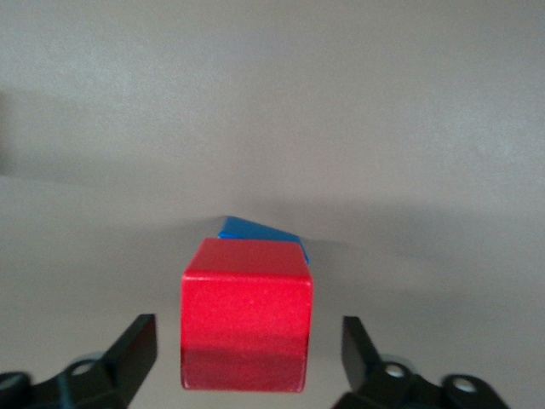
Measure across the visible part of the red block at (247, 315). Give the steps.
Real span ≈ 4.9 cm
Edges: (181, 313), (309, 317)
Span in pixels = √((309 - 181)² + (317 - 313)²) = 128 px
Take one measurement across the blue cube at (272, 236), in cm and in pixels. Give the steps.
Real span ≈ 5.2 cm
Edges: (222, 226), (301, 243)
Span in pixels = √((301 - 222)² + (243 - 226)²) = 81 px
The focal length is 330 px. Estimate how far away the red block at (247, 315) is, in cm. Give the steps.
Distance from the camera = focal length × real span / span in pixels = 330 × 4.9 / 128 = 12.6 cm
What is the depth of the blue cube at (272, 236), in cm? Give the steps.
Distance from the camera = focal length × real span / span in pixels = 330 × 5.2 / 81 = 21.2 cm
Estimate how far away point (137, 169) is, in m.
0.208
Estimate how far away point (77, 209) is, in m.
0.211
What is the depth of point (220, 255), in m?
0.148
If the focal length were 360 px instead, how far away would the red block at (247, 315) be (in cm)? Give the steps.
Distance from the camera = focal length × real span / span in pixels = 360 × 4.9 / 128 = 13.8 cm
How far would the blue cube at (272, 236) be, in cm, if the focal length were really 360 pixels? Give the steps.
Distance from the camera = focal length × real span / span in pixels = 360 × 5.2 / 81 = 23.1 cm
